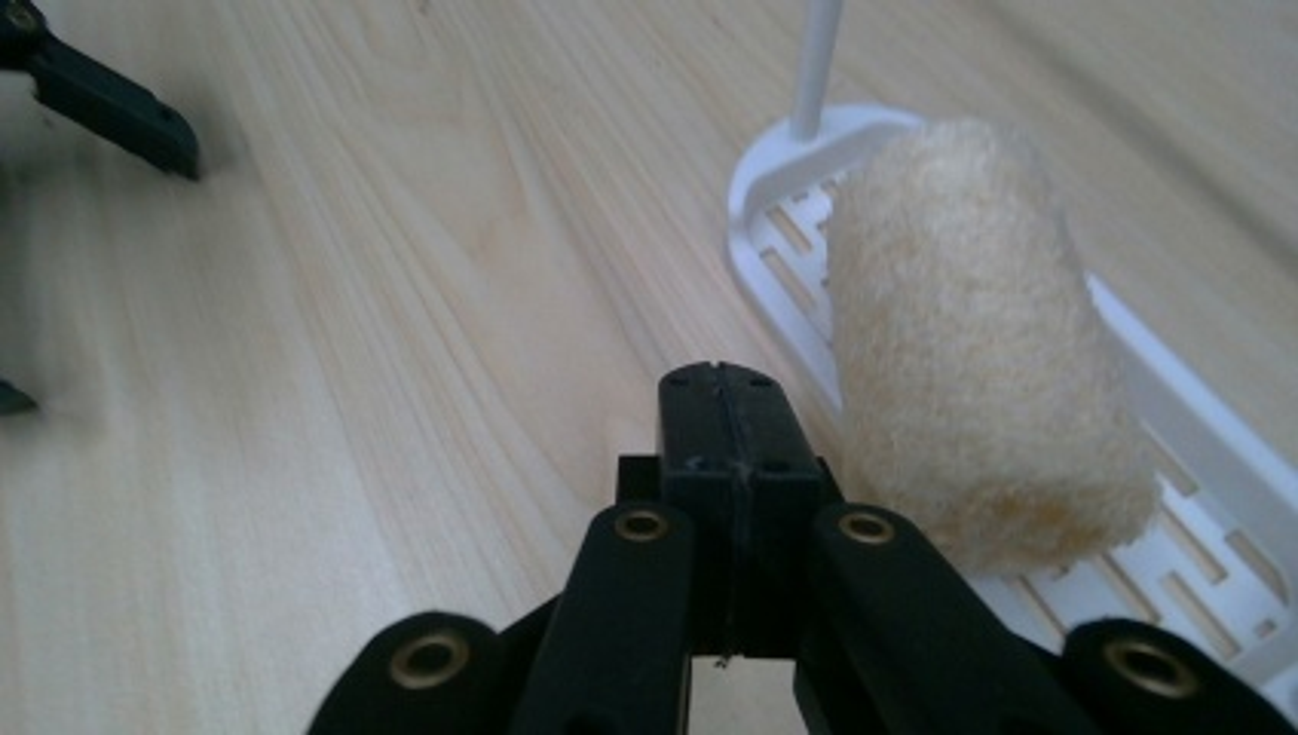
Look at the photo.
Q1. Along whichever side is longest, how long is the loofah sponge?
A1. 8.6 centimetres.

Q2. Work out how far the loofah sponge near (993,448) is from the white slotted tray near (1195,580).
A2. 7.2 centimetres.

